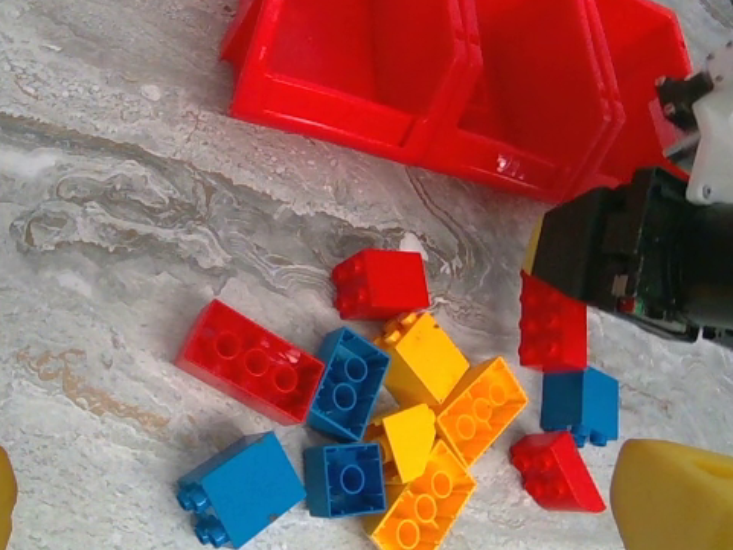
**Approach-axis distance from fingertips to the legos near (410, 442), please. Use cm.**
15.5 cm

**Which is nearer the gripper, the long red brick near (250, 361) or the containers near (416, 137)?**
The long red brick

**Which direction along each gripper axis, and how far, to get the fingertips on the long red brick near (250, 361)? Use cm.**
2.7 cm left; 9.5 cm down; 16.2 cm forward

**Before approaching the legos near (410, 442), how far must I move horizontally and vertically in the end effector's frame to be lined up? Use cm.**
5.0 cm right; 13.8 cm down

